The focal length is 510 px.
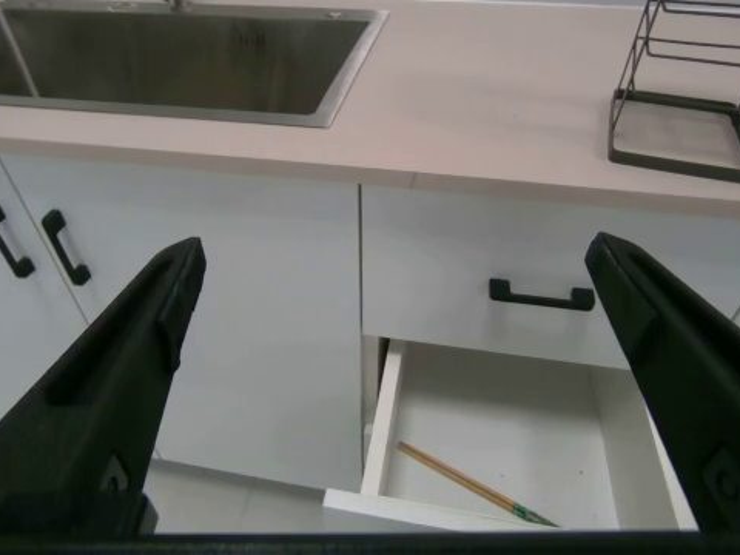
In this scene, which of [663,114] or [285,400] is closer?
[663,114]

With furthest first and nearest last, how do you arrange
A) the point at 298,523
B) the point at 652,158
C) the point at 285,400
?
the point at 298,523 > the point at 285,400 > the point at 652,158

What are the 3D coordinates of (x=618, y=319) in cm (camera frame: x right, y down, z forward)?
(5.8, 1.0, 11.8)

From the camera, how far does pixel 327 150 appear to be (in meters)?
0.467

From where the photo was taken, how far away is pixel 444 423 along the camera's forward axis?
71.5cm

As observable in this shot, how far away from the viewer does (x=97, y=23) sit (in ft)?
2.801

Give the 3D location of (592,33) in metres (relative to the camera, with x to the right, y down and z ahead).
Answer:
(0.329, -0.362, 0.756)

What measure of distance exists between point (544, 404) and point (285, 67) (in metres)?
0.675

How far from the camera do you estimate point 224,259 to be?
1.844ft

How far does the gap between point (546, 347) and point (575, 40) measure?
0.452m

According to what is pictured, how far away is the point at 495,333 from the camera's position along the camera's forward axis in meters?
0.572

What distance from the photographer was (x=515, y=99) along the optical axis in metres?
0.564

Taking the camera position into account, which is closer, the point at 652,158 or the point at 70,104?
the point at 652,158

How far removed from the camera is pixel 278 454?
830mm

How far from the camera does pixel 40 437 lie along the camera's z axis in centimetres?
7.1

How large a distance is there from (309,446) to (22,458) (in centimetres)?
77.1

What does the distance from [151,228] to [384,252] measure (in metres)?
0.257

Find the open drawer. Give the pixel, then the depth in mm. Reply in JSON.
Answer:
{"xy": [383, 417], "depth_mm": 572}
